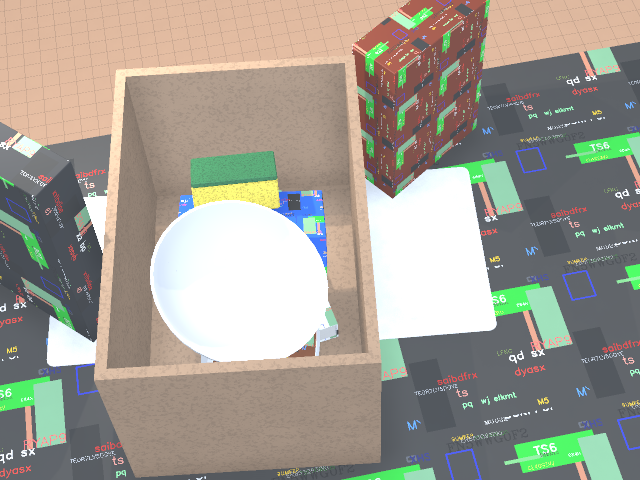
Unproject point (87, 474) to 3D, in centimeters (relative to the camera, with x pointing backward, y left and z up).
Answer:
(-123.0, 24.7, -24.9)

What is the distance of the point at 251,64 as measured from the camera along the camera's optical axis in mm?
1257

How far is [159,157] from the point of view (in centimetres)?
137.0

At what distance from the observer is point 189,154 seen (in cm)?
136.9

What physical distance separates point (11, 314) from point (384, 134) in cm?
48.1

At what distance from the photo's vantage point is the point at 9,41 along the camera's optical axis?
2759 mm

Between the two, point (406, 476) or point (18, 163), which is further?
point (406, 476)

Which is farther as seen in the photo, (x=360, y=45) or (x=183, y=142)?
(x=183, y=142)

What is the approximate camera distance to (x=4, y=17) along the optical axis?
9.206 ft

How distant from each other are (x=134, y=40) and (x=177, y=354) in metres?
1.586

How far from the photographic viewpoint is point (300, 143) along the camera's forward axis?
1.362 m

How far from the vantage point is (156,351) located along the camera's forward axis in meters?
1.308

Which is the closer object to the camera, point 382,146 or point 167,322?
point 167,322

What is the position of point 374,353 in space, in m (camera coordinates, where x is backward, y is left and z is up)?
(-1.049, -0.049, -0.103)

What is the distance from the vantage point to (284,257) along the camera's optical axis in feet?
3.852

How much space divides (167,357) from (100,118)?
140.6cm

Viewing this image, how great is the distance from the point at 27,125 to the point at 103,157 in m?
1.203
